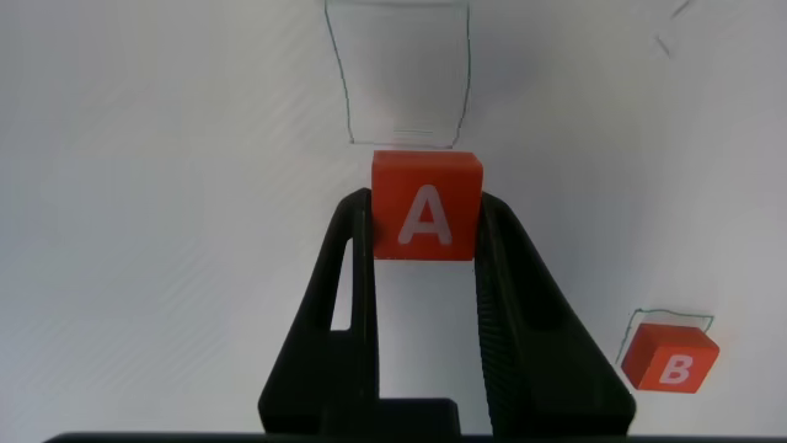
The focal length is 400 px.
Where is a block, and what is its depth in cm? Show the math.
Pixel: (424, 180)
Opposite edges: (427, 151), (427, 259)
Size in pixels = 259 - 151 = 108 px
True size ≈ 3.0 cm
Distance = focal length × true size / size in pixels = 400 × 3.0 / 108 = 11.1 cm
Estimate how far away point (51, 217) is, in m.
0.166
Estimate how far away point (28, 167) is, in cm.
15.7
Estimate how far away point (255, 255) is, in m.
0.174
